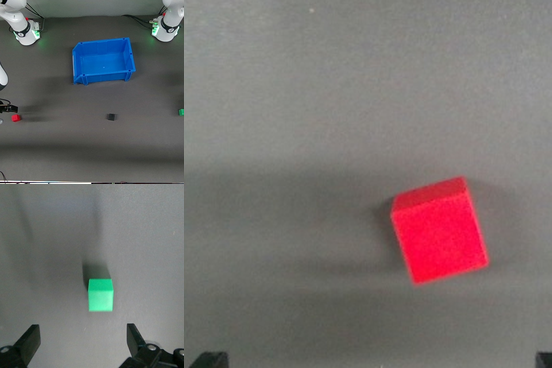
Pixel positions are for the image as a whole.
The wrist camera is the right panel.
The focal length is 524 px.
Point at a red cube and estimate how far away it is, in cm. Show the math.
Location: (437, 229)
Opposite edges: (397, 243), (478, 220)
Apparent span = sqrt((478 - 397)^2 + (243 - 220)^2) = 84 px
True span: about 3.6 cm
Distance = focal length * true span / apparent span = 524 * 3.6 / 84 = 22.5 cm
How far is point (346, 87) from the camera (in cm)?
25.1
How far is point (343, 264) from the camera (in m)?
0.268
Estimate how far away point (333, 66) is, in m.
0.250
